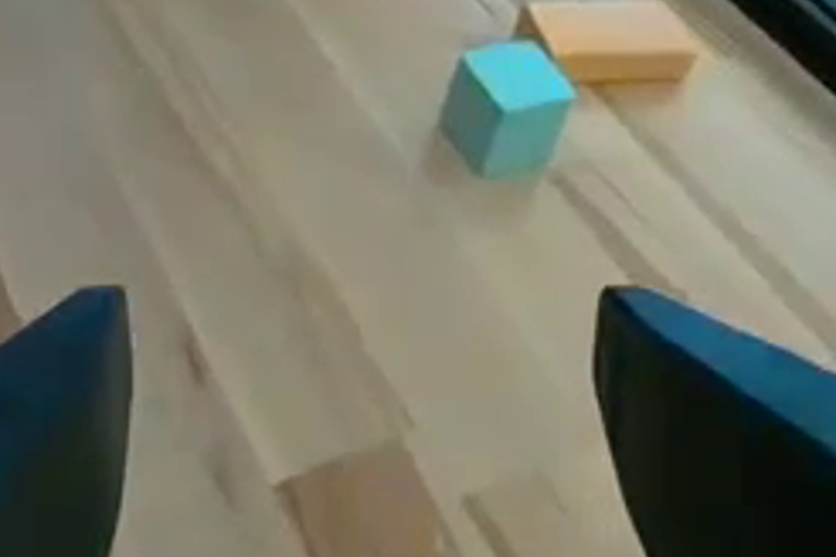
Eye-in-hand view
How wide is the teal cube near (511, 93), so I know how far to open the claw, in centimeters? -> 3.7
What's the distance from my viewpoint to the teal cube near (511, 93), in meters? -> 0.353
